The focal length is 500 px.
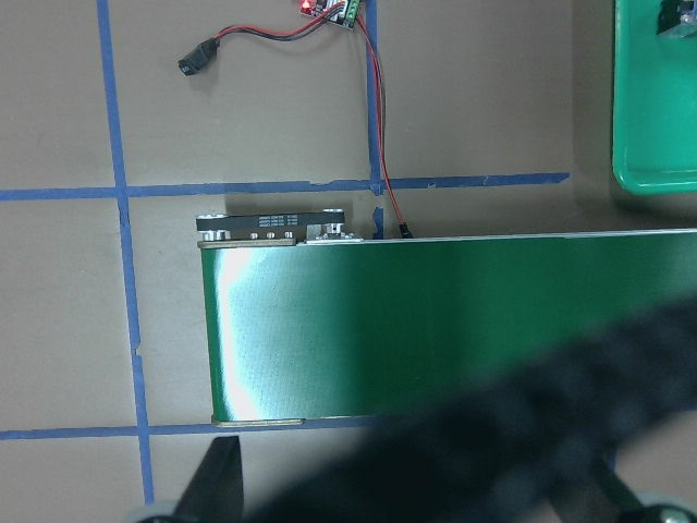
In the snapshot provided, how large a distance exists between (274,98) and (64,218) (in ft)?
0.750

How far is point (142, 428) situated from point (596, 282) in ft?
1.483

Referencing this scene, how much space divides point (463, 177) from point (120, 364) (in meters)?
0.382

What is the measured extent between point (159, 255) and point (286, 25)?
0.244 m

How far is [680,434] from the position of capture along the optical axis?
0.524 meters

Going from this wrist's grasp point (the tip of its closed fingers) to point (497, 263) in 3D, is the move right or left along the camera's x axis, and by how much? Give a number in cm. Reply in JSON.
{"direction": "right", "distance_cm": 10.9}

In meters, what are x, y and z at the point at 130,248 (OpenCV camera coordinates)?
(-0.212, -0.014, 0.483)

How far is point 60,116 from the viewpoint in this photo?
464 millimetres

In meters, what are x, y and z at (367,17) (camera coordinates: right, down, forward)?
(0.015, -0.223, 0.459)

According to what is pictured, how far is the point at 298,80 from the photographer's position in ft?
1.526

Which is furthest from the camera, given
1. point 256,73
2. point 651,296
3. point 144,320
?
point 144,320

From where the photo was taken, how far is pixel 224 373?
43.0 cm

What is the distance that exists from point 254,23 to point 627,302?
41.0cm

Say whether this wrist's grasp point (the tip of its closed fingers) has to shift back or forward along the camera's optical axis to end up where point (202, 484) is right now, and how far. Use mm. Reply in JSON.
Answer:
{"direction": "back", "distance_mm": 42}

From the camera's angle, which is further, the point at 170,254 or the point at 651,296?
the point at 170,254

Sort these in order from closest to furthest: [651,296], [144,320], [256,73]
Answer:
[651,296]
[256,73]
[144,320]

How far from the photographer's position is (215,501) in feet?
0.389

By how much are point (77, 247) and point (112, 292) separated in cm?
5.3

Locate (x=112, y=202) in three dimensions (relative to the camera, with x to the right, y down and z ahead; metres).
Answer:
(-0.225, -0.058, 0.476)

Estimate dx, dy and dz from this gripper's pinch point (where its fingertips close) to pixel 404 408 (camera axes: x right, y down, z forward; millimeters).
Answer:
(34, 68, 278)

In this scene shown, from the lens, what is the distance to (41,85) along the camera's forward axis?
0.459 metres

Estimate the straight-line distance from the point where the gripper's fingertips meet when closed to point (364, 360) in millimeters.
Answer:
272

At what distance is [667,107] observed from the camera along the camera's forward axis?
477 millimetres

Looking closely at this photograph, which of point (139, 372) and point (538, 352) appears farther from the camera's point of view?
point (139, 372)

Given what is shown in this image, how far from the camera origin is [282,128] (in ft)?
1.545

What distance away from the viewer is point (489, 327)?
430 mm
